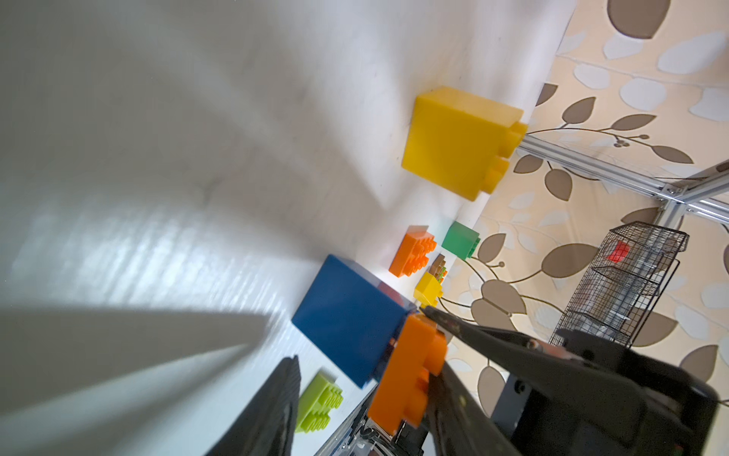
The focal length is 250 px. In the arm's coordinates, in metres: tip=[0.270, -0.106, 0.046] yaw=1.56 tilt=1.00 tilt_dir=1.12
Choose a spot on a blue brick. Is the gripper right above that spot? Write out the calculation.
Blue brick: pixel (351, 319)
Spot straight below the gripper: (349, 359)
Offset right in the image ≈ 0.010 m
Offset up in the image ≈ 0.008 m
Image right, in the arm's axes = (cos(yaw), sin(yaw)) = (cos(1.56), sin(1.56)) = (0.011, 1.000)
Image up, in the arm's axes = (-sin(yaw), cos(yaw)) = (-1.000, 0.011)
Move = offset right * image right + offset up * image up = 0.010 * (0.011, 1.000) + 0.008 * (-1.000, 0.011) = (-0.008, 0.010) m
Target = tip + move = (0.270, -0.106) + (-0.008, 0.010) = (0.262, -0.096) m
Distance to move = sqrt((-0.008)^2 + 0.010^2) = 0.013 m
Lined up (within 0.02 m)? 0.013 < 0.02, so yes
